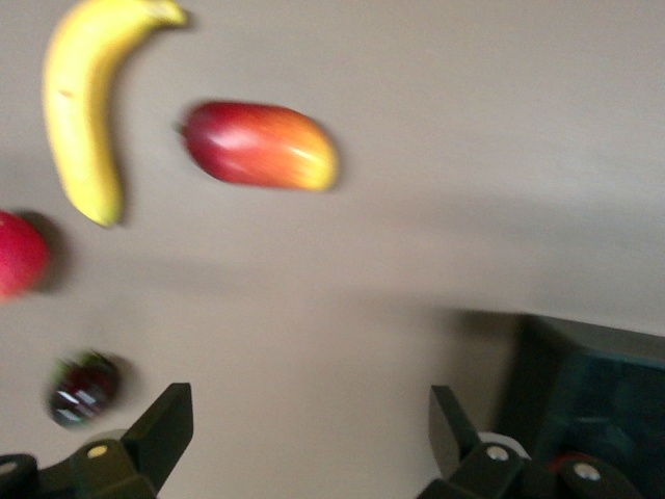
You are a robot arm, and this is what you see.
**Question:** Between saying the box at [592, 385] is on the photo's right and saying it is on the photo's left, which is the mistake, the second or the first?
1) the first
2) the second
**Answer:** 2

**Question:** Of the elongated red-yellow fruit at [261, 146] or the pinkish-red round fruit at [16, 255], which one would someone be wrong to call the one on the left in this photo?
1) the elongated red-yellow fruit
2) the pinkish-red round fruit
**Answer:** 1

**Question:** A caption banner slides in from one edge of the photo. From which edge, top or bottom, must it come to cover the elongated red-yellow fruit at [261, 146] before the pinkish-red round fruit at [16, 255]?
1) bottom
2) top
**Answer:** 2

**Question:** Scanning the image from left to right, is the elongated red-yellow fruit at [261, 146] passed before the yellow banana at [78, 113]?
1) yes
2) no
**Answer:** 2

**Question:** If the picture stays fixed, which way must the frame move to put the yellow banana at [78, 113] in the centre, left or right?
1) left
2) right
**Answer:** 1

**Question:** Is the pinkish-red round fruit at [16, 255] closer to the left or right edge of the photo?
1) left
2) right
**Answer:** 1

